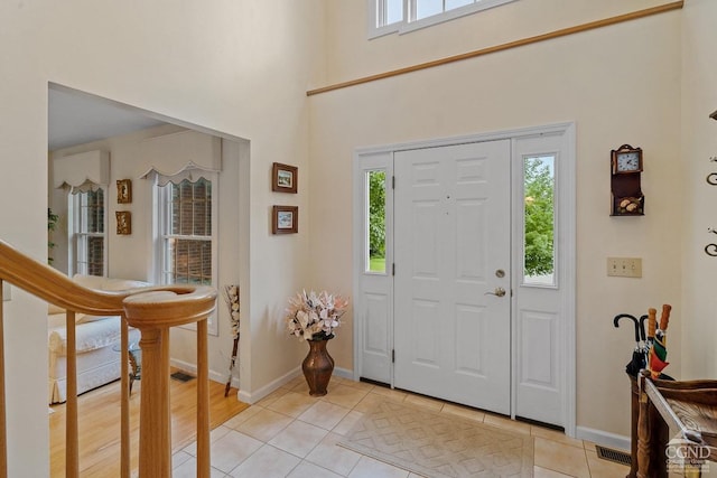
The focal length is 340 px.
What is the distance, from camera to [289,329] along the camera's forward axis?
296 cm

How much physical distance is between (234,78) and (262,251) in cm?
134

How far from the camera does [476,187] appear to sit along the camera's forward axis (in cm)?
258

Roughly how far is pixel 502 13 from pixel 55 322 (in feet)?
16.8

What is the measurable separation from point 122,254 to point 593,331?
4.60 m

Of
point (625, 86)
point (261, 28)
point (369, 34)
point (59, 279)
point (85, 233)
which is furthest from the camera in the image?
point (85, 233)

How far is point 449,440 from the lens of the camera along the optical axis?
2.25 metres

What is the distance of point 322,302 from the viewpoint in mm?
2852

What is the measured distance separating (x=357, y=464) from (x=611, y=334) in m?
1.79

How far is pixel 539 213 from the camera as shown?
241cm

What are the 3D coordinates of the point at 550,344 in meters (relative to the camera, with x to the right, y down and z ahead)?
(1.33, 0.73, 2.36)

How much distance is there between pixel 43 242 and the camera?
163 centimetres

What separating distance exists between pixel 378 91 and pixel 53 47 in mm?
2142

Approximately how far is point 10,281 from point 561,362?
2.76m

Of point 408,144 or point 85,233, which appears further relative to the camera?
point 85,233

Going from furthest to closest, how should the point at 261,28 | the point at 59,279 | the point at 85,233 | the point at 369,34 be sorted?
the point at 85,233
the point at 369,34
the point at 261,28
the point at 59,279

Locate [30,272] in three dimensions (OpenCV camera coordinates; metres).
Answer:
(-0.74, 0.08, 0.77)

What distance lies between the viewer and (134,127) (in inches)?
143

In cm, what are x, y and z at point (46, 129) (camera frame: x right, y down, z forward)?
(-149, -52, 162)

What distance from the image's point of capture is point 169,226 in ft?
12.1

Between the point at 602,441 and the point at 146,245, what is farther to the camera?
the point at 146,245

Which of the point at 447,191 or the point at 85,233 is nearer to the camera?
the point at 447,191

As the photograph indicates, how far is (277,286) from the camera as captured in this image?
9.82 feet
